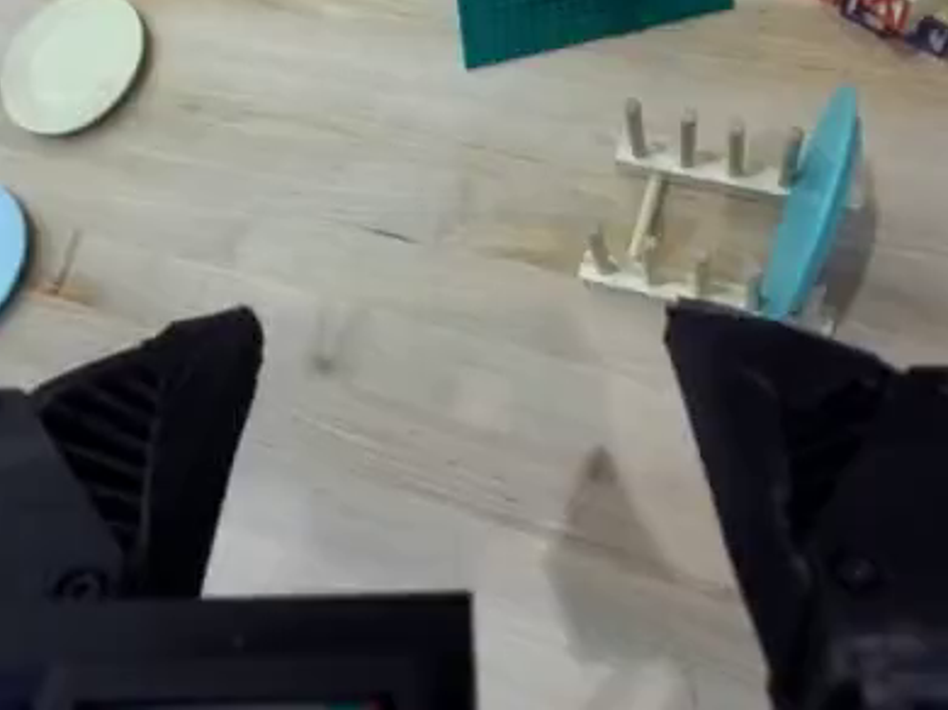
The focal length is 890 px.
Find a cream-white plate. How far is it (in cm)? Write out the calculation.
Pixel: (76, 52)
Edge pixels: (14, 121), (129, 6)
Apparent size = √((129 − 14)² + (121 − 6)²) = 163 px
Real size ≈ 11.4 cm
Distance from the camera = focal length × real size / apparent size = 890 × 11.4 / 163 = 62.2 cm
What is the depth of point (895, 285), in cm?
43.6
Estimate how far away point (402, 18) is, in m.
0.569
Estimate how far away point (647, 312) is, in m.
0.463
